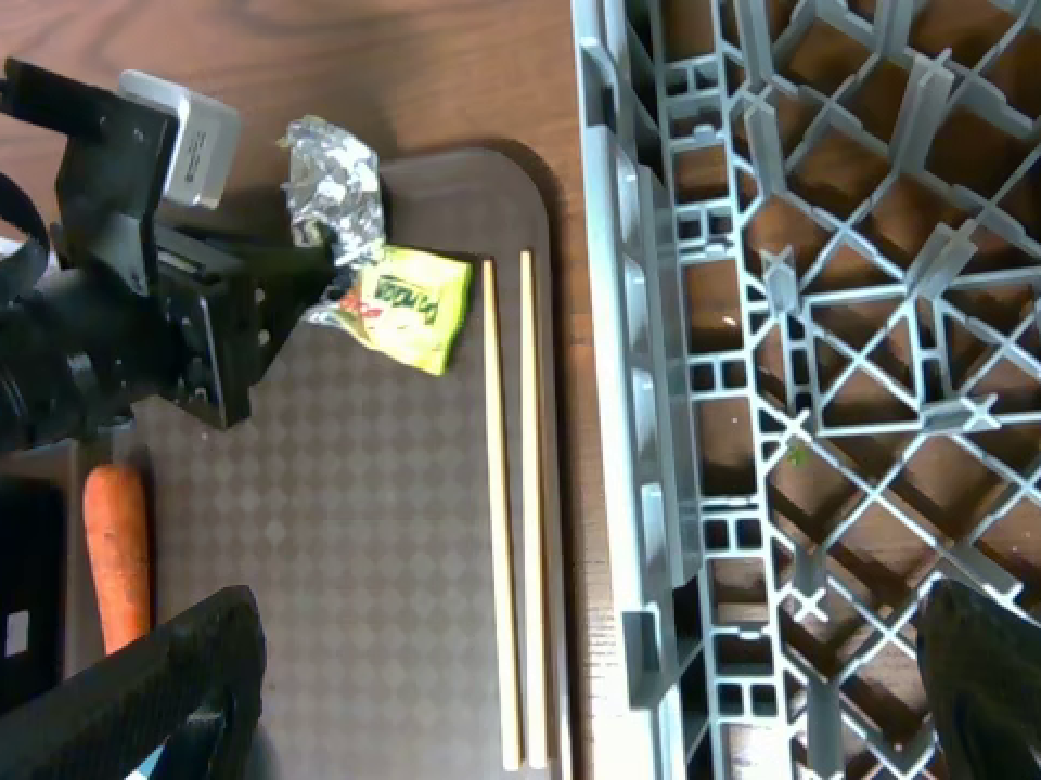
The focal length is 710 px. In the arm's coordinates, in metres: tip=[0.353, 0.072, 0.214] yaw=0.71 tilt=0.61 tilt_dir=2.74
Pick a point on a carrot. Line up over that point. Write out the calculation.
Carrot: pixel (116, 501)
Where the gripper would land: (749, 523)
Offset right in the picture ≈ -0.338 m
Offset up in the picture ≈ 0.001 m
Picture right, in the arm's axes = (cos(yaw), sin(yaw)) = (cos(0.71), sin(0.71)) = (0.758, 0.652)
Picture up, in the arm's axes = (-sin(yaw), cos(yaw)) = (-0.652, 0.758)
Move = offset right × picture right + offset up × picture up = -0.338 × (0.758, 0.652) + 0.001 × (-0.652, 0.758) = (-0.257, -0.220) m
Goal = tip + move = (0.353, 0.072) + (-0.257, -0.220) = (0.096, -0.148) m
Distance to move = √((-0.257)² + (-0.220)²) = 0.338 m
Lined up already (within 0.02 m)? 0.338 ≥ 0.02, so no
